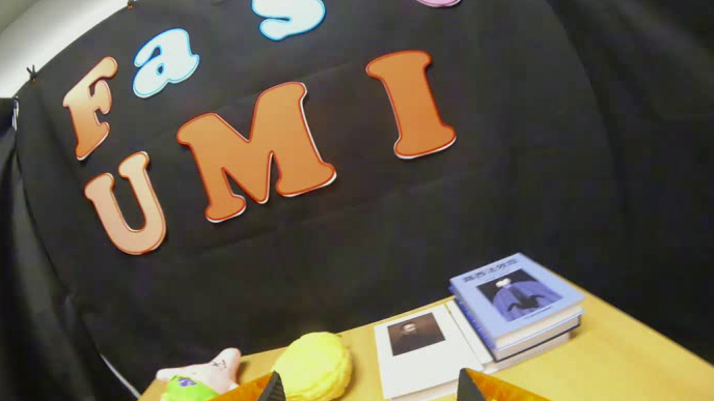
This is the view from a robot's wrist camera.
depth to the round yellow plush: 466 millimeters
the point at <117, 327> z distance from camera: 857 millimeters
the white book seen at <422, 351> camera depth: 501 millimeters
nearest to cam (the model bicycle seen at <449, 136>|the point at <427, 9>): not in this picture
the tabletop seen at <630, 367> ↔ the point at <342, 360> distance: 449 millimeters
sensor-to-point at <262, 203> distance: 821 millimeters
